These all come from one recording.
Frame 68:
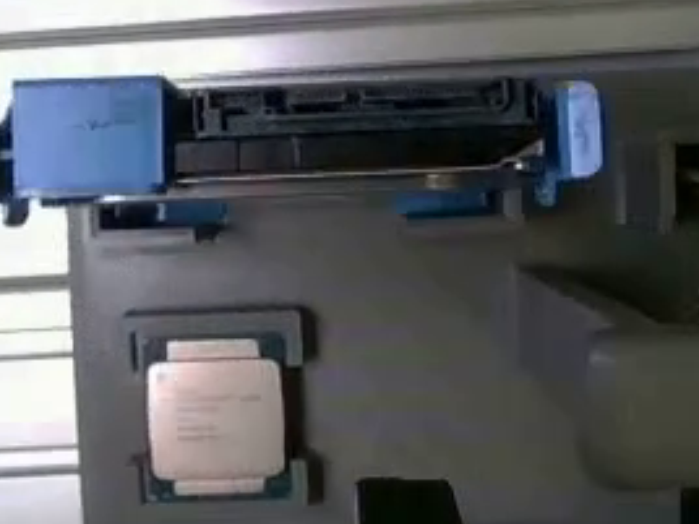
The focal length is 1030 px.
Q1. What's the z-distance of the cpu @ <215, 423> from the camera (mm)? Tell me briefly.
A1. Approximately 320mm.

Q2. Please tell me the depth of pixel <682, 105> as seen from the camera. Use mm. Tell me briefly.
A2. 329mm or so.

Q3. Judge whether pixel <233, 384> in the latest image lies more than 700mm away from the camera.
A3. no

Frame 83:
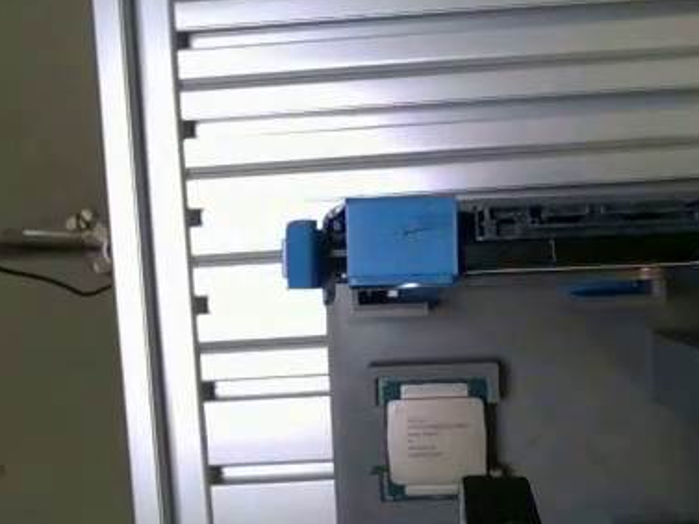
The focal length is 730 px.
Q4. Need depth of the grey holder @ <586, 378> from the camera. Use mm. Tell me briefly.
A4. About 312mm.

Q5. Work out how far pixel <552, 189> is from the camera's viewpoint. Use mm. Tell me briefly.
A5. Roughly 322mm.

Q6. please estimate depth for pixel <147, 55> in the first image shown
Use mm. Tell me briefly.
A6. Pixel <147, 55> in the first image shown sits about 332mm away.

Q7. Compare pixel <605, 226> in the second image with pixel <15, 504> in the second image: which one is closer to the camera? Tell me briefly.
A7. Pixel <605, 226> in the second image, it seems.

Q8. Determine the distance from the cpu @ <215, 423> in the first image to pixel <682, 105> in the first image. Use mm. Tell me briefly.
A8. approx 179mm

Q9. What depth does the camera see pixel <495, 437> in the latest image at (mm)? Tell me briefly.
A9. Depth: 318mm.

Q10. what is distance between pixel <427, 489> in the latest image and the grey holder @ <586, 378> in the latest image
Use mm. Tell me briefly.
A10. It's about 85mm.

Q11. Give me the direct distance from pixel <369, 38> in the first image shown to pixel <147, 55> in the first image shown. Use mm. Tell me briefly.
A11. I'd say 72mm.

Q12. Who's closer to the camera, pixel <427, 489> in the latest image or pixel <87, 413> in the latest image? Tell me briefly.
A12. Pixel <427, 489> in the latest image is closest.

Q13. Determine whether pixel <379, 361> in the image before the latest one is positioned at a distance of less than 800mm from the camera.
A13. yes

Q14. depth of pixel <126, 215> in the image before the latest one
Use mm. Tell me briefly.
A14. 303mm, roughly.

